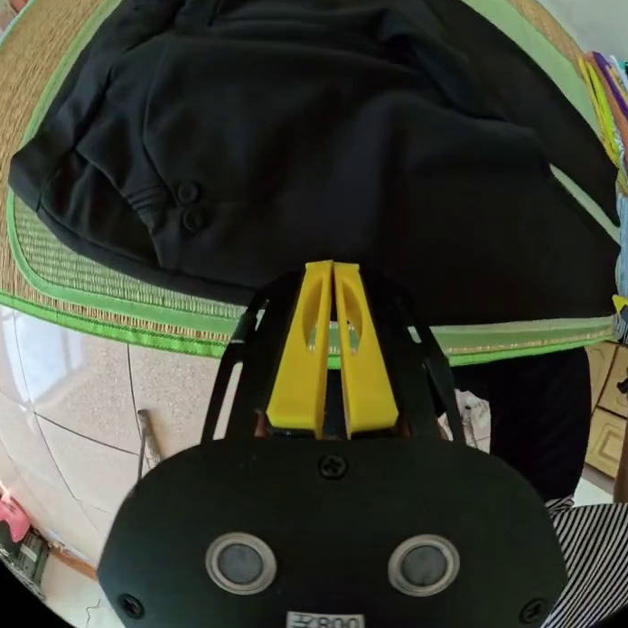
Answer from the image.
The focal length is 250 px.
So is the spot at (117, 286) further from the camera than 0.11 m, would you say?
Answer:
yes
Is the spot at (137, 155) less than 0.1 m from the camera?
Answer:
no
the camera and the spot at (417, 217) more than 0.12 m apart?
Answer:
yes
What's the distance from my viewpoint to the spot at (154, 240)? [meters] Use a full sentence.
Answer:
The spot at (154, 240) lies at roughly 0.204 m from the camera.
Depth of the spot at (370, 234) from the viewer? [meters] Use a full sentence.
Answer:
In this image, the depth of the spot at (370, 234) is roughly 0.229 m.
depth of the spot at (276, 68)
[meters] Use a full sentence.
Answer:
Measured from the camera, the spot at (276, 68) is 0.169 m away.
